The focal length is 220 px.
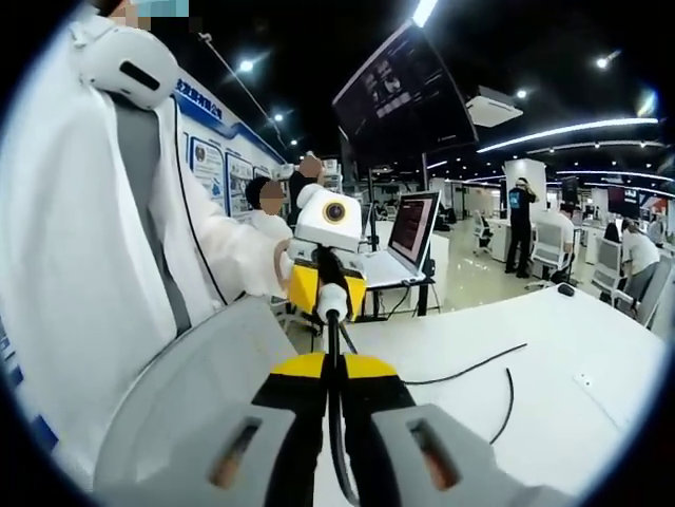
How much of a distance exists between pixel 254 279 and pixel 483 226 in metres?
4.580

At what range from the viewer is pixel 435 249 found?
77.25 inches

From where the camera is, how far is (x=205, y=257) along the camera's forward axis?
317 millimetres

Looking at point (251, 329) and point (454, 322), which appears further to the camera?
point (454, 322)

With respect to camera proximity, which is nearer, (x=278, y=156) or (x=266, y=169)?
(x=266, y=169)

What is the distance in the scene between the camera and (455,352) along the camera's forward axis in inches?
18.00

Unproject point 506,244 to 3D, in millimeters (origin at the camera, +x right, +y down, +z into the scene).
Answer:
(2972, -167, 3074)

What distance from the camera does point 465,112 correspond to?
35.6cm

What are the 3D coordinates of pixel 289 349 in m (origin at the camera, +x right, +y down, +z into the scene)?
(-0.091, 0.179, 0.384)

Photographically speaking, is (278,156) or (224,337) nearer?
(224,337)

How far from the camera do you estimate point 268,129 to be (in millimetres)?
3368

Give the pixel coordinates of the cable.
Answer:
(333, 338)

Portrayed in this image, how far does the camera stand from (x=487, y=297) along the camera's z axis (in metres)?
2.194

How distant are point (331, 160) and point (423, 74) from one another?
431.0cm

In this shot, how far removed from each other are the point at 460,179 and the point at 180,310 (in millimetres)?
5991

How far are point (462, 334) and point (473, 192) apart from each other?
18.131 feet

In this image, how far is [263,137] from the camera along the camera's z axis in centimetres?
326.2

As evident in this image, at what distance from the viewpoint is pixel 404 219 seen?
772mm

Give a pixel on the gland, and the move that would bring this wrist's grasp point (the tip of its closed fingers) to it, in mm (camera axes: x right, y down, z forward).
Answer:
[330,302], offset (-9, -26, 33)
